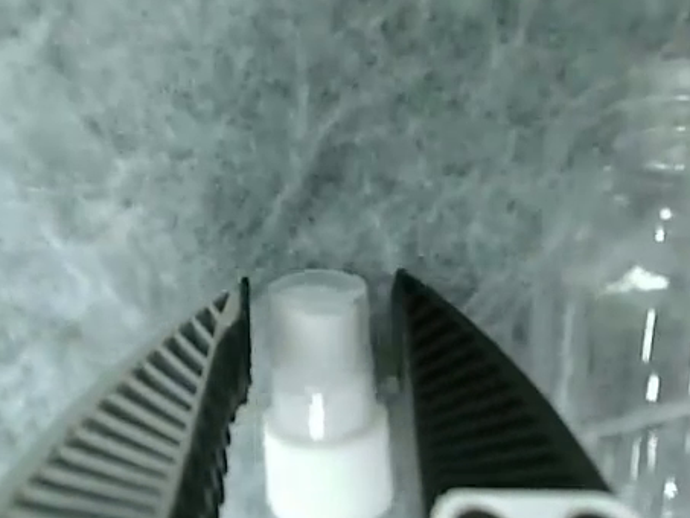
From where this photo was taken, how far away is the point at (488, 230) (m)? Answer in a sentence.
The depth of the point at (488, 230) is 0.12 m.

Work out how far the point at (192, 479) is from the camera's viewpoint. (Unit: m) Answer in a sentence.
The distance from the camera to the point at (192, 479) comes out to 0.09 m.

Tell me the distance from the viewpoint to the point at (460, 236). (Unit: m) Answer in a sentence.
The z-distance from the camera to the point at (460, 236) is 0.12 m.

